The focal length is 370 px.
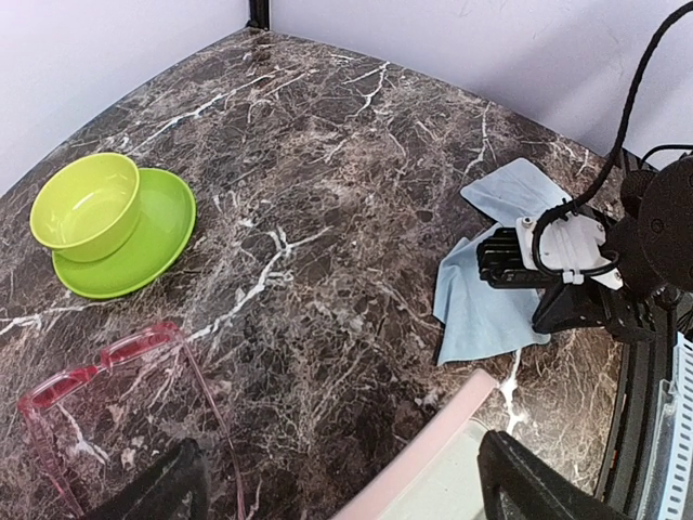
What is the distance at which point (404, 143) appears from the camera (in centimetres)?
41.6

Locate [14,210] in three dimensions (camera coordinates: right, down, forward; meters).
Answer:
(-0.388, -0.061, 0.327)

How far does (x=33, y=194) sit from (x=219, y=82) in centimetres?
29.8

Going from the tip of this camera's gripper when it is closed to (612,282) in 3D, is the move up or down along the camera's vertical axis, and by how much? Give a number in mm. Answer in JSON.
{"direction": "up", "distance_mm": 41}

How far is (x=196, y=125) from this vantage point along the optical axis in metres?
0.416

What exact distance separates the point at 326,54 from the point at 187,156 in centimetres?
30.8

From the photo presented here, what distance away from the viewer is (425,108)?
1.521ft

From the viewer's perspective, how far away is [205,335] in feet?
0.890

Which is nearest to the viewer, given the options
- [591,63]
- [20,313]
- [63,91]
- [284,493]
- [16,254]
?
[284,493]

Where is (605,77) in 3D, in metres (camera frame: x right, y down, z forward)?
(0.418, -0.286, 0.424)

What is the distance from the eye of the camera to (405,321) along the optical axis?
290 millimetres

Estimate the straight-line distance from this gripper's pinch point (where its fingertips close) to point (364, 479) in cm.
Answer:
15.9

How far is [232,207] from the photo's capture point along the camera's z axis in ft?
1.131

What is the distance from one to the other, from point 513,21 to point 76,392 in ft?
2.321

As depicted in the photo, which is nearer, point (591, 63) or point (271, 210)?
point (271, 210)

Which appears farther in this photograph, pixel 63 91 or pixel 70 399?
pixel 63 91

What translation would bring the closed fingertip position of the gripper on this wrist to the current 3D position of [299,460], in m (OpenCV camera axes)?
(-0.028, 0.080, 0.133)

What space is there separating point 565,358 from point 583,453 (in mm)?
86

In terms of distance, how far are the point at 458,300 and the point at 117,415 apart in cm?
28.6

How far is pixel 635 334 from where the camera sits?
187 millimetres

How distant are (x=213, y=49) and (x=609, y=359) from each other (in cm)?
70.8

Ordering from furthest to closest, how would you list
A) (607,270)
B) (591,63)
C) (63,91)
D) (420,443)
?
(591,63) > (63,91) > (607,270) > (420,443)

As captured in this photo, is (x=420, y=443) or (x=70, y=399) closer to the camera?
(x=420, y=443)

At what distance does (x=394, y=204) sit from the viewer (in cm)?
35.9

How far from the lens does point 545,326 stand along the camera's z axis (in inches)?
10.70

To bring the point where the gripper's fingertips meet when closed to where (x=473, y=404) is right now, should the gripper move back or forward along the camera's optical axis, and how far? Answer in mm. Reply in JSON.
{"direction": "forward", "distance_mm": 80}

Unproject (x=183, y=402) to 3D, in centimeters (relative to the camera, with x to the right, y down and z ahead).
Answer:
(-11.1, 10.2, 24.1)
